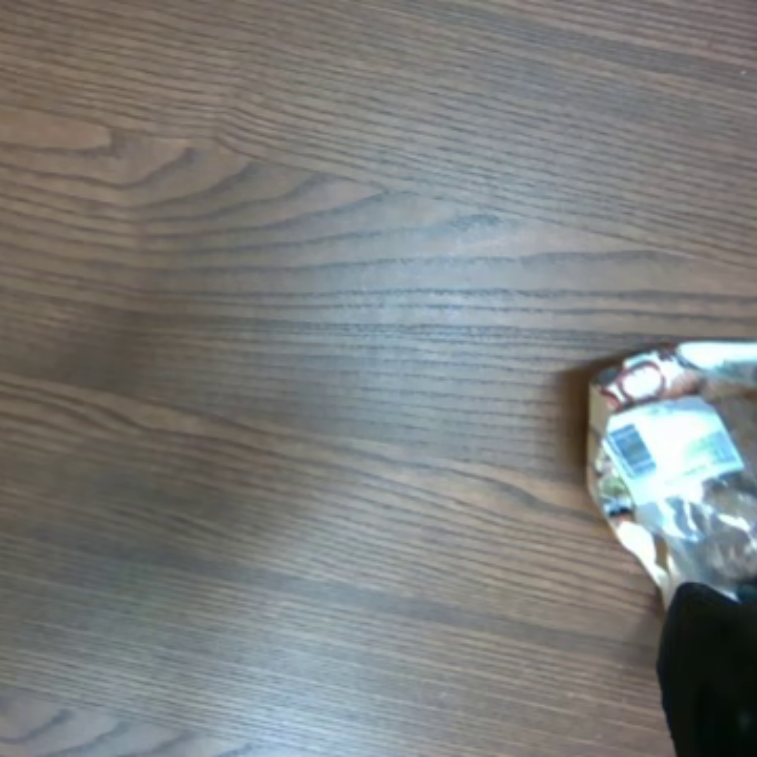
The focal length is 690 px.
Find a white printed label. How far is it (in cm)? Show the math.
Pixel: (667, 442)
Endpoints: (615, 464), (725, 426)
Size in the image = √((725 - 615)² + (464 - 426)²) = 116 px
Actual size ≈ 5.3 cm
Depth = focal length · actual size / size in the image = 690 · 5.3 / 116 = 31.5 cm
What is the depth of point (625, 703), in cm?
34.7
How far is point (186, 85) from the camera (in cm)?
31.8
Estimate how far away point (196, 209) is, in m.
0.323
